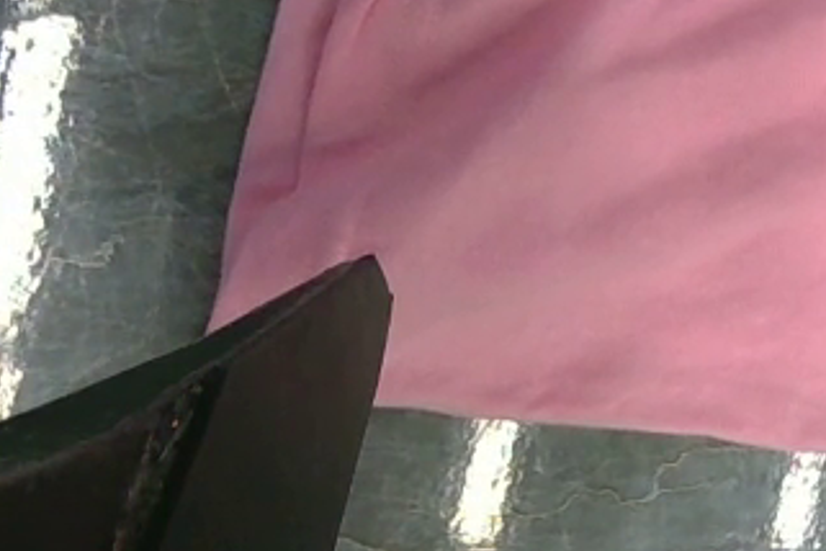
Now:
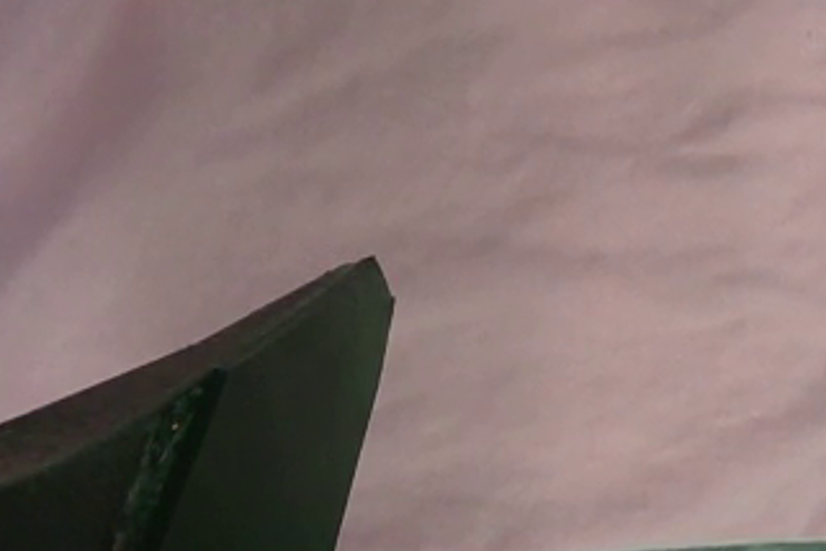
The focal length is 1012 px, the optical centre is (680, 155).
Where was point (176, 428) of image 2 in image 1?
on the gripper
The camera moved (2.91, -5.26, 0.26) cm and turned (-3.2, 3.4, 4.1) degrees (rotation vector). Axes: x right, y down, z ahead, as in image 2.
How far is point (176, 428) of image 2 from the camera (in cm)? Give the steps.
In image 1: it moves with the camera, so can't triangulate
Depth by eye ≈ 8.9 cm
